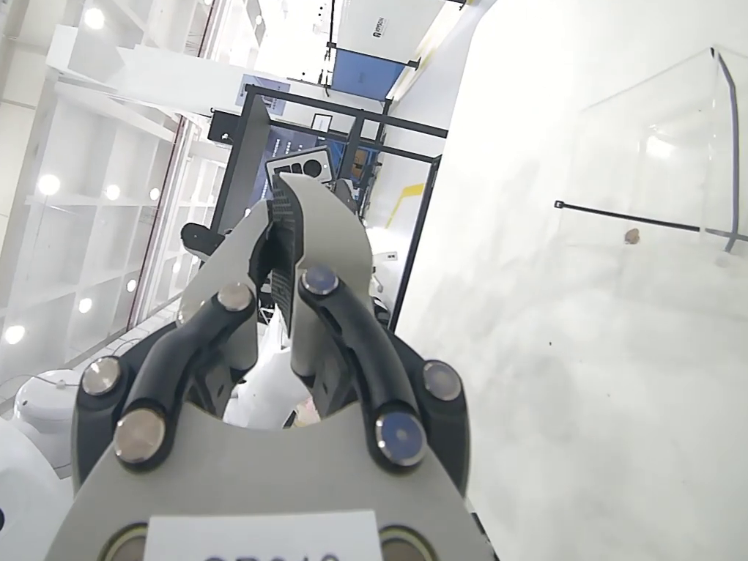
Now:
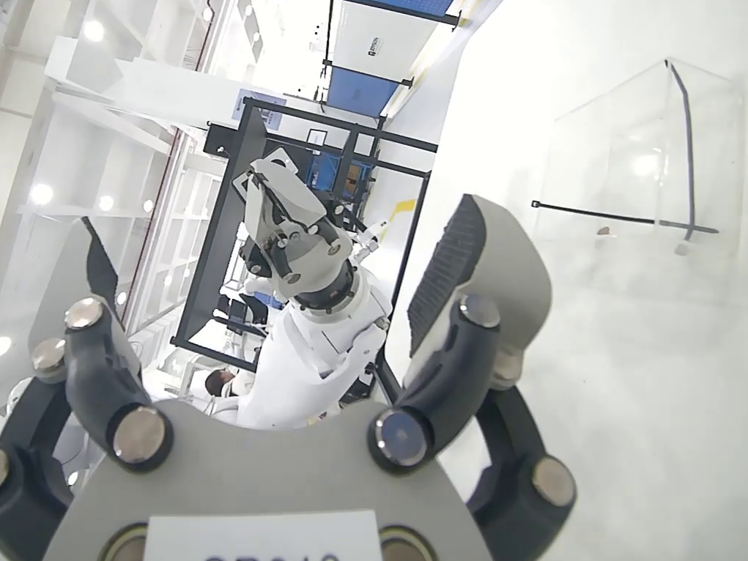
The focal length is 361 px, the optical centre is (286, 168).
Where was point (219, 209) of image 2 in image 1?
[224, 196]
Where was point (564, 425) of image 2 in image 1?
[585, 439]
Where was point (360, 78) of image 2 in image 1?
[365, 60]
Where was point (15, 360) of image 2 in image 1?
[29, 348]
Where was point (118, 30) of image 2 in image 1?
[118, 17]
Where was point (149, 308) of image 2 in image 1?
[158, 295]
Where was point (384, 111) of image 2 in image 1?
[390, 94]
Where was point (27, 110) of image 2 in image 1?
[30, 101]
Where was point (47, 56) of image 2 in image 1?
[48, 45]
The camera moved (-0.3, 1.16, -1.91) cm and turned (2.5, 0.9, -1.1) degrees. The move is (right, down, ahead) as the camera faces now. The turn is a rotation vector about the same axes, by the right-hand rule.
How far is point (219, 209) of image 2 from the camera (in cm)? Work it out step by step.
In image 1: (224, 196)
Lens distortion: small
Without the rotation = (224, 196) rotated by (-2.5, -0.9, 1.1) degrees = (217, 211)
Disparity in x = 217 - 219 = -2 px, too small to triangulate
Estimated depth: about 99.5 cm
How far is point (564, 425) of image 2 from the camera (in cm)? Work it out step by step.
In image 1: (585, 439)
Lens distortion: too large to triangulate
Estimated depth: about 22.1 cm
